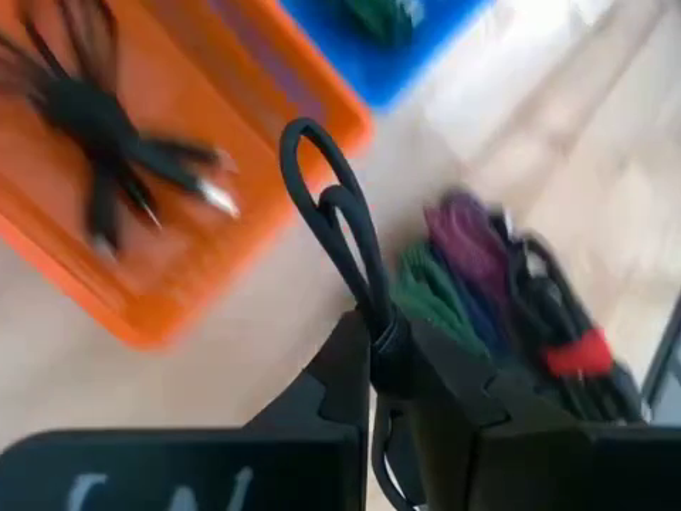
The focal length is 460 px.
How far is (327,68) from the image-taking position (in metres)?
0.167

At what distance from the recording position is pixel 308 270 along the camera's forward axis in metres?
0.216

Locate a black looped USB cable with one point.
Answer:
(341, 234)

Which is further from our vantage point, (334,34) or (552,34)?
(552,34)

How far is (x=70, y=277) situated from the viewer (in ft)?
0.404

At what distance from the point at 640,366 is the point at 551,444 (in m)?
0.343

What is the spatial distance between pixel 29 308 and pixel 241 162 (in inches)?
3.92

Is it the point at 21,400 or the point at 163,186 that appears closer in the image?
the point at 21,400

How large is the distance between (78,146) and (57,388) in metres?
0.090

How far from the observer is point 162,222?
18.6cm

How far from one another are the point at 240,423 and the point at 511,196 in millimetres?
206

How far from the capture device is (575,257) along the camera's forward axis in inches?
11.95

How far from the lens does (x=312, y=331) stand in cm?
21.2

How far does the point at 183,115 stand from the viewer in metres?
0.198

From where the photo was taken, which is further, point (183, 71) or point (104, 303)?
point (183, 71)

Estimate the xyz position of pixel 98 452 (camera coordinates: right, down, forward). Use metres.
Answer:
(-0.019, 0.015, 0.035)

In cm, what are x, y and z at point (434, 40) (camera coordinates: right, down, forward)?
(4.0, -9.1, 19.3)

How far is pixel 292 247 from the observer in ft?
0.703
